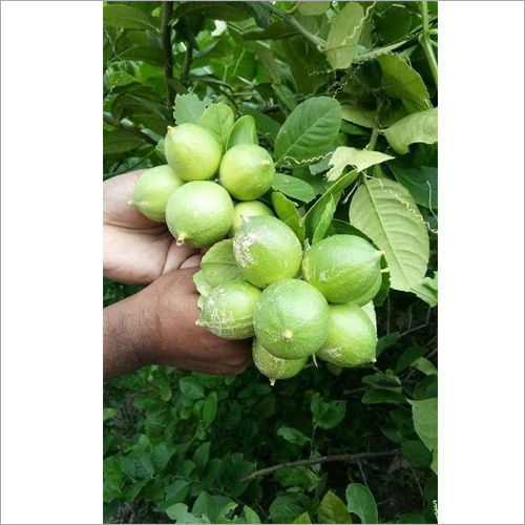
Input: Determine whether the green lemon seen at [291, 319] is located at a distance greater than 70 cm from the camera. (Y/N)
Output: N
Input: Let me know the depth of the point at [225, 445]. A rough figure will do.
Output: Looks like 105 cm.
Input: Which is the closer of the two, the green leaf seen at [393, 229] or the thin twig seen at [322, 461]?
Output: That would be the green leaf.
